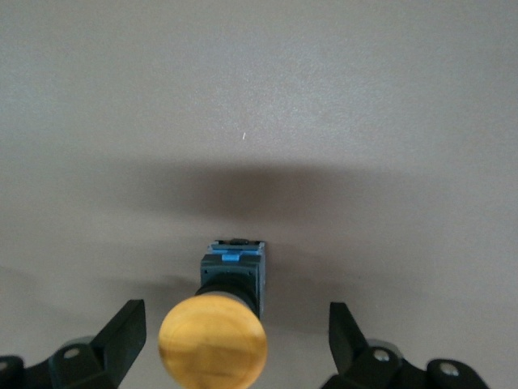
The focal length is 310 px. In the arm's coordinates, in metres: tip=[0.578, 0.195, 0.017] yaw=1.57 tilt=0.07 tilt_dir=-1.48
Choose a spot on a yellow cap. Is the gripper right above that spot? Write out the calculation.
Yellow cap: at (213, 348)
Going straight down, the gripper lands at: (240, 309)
Gap right in the picture ~ -0.001 m
Gap up in the picture ~ 0.015 m, after correcting for the viewing angle (in raw pixels, the point is below the landing spot)
Picture right, in the arm's axes = (cos(yaw), sin(yaw)) = (cos(1.57), sin(1.57)) = (0.001, 1.000)
Picture up, in the arm's axes = (-sin(yaw), cos(yaw)) = (-1.000, 0.001)
Move = gap right * picture right + gap up * picture up = -0.001 * (0.001, 1.000) + 0.015 * (-1.000, 0.001) = (-0.015, -0.001) m
Goal = tip + move = (0.578, 0.195) + (-0.015, -0.001) = (0.563, 0.194) m
Length of the move = sqrt((-0.015)**2 + (-0.001)**2) = 0.015 m
Lined up (within 0.02 m)? 0.015 < 0.02, so yes
